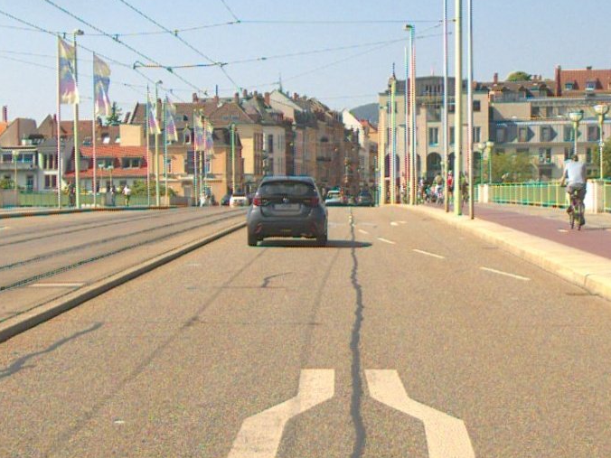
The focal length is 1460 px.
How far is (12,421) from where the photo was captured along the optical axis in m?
9.22

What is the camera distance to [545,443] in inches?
335

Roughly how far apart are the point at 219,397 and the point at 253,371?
1363 millimetres

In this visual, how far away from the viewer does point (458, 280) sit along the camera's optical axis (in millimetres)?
21683

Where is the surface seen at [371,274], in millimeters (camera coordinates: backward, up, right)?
(-22996, -679, 1039)

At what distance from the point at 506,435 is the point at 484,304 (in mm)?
8892

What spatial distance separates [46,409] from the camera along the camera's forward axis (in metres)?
9.66

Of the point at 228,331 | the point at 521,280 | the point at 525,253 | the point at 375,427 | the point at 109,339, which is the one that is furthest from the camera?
the point at 525,253

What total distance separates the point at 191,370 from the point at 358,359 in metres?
1.74

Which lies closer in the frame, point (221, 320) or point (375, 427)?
point (375, 427)

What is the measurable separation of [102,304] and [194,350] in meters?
4.72

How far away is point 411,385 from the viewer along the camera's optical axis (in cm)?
1093

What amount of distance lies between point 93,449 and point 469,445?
2139 mm

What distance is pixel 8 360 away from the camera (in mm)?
12178

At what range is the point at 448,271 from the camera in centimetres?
2397

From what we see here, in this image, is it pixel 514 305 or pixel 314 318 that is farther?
pixel 514 305

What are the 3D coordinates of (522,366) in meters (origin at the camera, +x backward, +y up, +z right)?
(-12.03, -1.07, 1.78)

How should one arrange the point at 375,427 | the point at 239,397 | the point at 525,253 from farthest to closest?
the point at 525,253, the point at 239,397, the point at 375,427

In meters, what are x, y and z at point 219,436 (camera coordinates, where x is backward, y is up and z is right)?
(-8.73, -1.18, -0.51)

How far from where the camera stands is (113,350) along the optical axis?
12.8 m

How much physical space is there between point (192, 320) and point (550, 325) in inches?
149

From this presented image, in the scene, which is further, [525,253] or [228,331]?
[525,253]

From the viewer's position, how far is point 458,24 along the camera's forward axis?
52.4 meters
